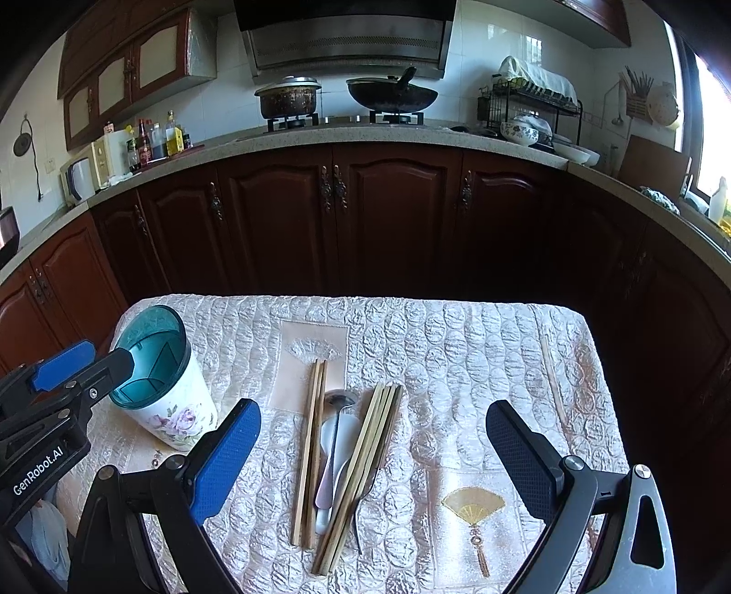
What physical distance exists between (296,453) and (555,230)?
3.521 ft

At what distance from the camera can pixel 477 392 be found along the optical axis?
34.5 centimetres

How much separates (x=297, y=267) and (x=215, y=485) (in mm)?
1003

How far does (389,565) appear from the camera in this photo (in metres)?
0.194

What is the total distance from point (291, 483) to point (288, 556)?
85 millimetres

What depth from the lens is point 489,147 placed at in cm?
68.2

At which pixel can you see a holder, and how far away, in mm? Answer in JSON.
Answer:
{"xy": [169, 393], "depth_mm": 219}

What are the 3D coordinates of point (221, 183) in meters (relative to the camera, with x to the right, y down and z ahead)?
(-0.496, -0.481, 0.779)

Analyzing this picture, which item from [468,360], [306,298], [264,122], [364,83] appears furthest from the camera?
[264,122]

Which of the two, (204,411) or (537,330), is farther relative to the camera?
(537,330)

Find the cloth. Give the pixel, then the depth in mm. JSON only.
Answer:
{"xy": [480, 347], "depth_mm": 375}

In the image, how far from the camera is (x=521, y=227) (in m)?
0.866

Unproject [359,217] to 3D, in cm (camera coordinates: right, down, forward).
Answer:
(-2.6, -35.3, 88.1)

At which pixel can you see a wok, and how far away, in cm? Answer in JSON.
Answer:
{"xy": [393, 96], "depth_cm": 72.3}

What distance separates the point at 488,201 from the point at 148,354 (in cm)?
98.0

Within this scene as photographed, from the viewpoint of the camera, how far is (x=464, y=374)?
0.361 m

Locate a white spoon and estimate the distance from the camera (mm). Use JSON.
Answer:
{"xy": [341, 439], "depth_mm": 304}

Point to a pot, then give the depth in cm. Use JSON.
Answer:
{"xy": [288, 98], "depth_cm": 73.2}

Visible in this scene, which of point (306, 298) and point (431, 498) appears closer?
point (431, 498)

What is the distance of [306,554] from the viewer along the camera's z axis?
20.3 cm

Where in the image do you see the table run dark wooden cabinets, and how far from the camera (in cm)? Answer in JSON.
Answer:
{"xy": [389, 215], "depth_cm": 87.4}

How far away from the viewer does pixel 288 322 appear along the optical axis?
0.401m

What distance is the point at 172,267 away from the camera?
987 mm
